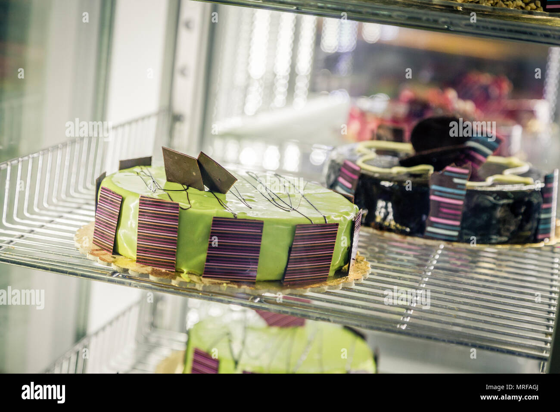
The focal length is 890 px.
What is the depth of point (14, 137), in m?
1.115
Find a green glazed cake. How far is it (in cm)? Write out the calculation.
Position in the image: (237, 208)
Edge pixels: (101, 186), (352, 224)
Size in pixels = √((352 - 101)² + (224 - 186)²) = 254 px
Real size ≈ 23.5 cm
Depth = focal length × real size / size in pixels = 890 × 23.5 / 254 = 82.3 cm
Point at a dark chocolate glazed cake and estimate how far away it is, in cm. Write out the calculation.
Position in the image: (412, 194)
Edge pixels: (325, 171), (549, 213)
Size in pixels = √((549 - 325)² + (213 - 171)²) = 228 px
Real size ≈ 24.3 cm
Depth = focal length × real size / size in pixels = 890 × 24.3 / 228 = 94.9 cm
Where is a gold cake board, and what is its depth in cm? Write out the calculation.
Position in the image: (208, 282)
Edge pixels: (76, 246), (365, 278)
Size in pixels = √((365 - 76)² + (278 - 246)²) = 291 px
Real size ≈ 26.3 cm
Depth = focal length × real size / size in pixels = 890 × 26.3 / 291 = 80.4 cm
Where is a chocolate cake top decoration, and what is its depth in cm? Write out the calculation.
Position in the image: (451, 143)
Edge pixels: (399, 161), (500, 140)
Size in pixels = √((500 - 399)² + (161 - 140)²) = 103 px
Real size ≈ 11.4 cm
Depth = focal length × real size / size in pixels = 890 × 11.4 / 103 = 98.5 cm
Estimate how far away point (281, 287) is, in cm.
80.0
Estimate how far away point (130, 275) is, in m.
0.789
